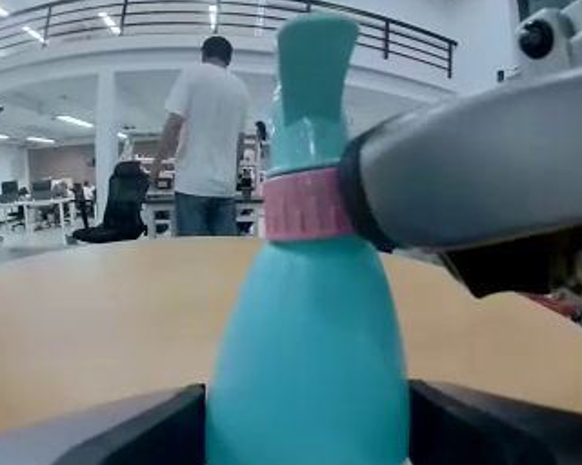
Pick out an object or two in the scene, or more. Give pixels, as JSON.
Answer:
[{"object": "spray bottle", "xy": [308, 407]}]

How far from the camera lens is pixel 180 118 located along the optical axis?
1214 millimetres

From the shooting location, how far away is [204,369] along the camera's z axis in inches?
7.31

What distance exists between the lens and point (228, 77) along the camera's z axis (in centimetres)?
127.2

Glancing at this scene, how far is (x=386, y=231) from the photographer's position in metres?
0.052

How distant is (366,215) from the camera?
2.16 inches

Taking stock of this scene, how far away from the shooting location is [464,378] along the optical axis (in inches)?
6.86
